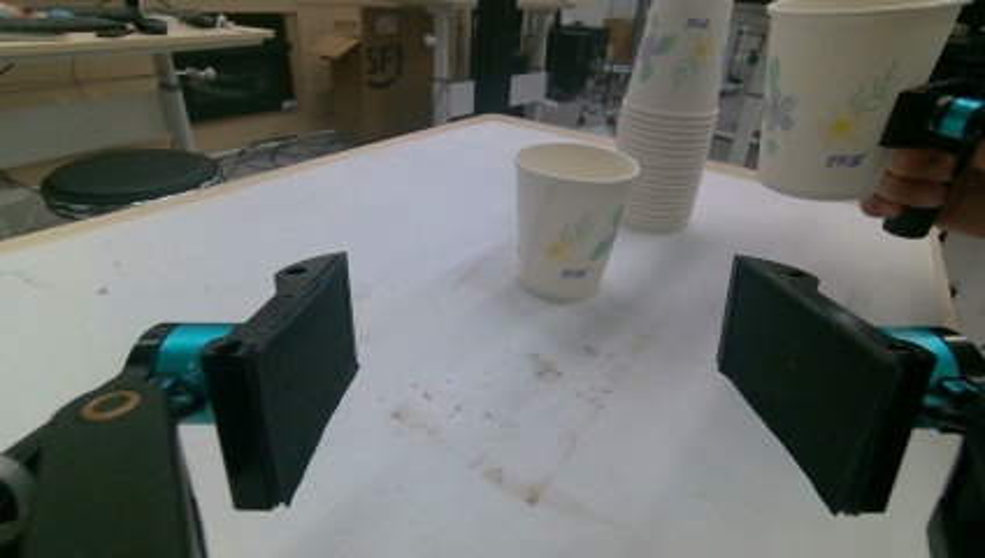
How wide do my fingers need to spread to hold the standing cup @ (574, 219) (centimetres)? No need to be exact. Digits only. Answer: 6
how long the standing cup @ (574, 219) in real life
Answer in centimetres. No need to be exact. Digits only. Answer: 10
Tell me the distance between the held cup @ (849, 94) and the standing cup @ (574, 219). Answer in centimetres. No need to be exact. Digits only. Answer: 13
Find which of the standing cup @ (574, 219) and the held cup @ (849, 94) lies farther from the camera. Answer: standing cup
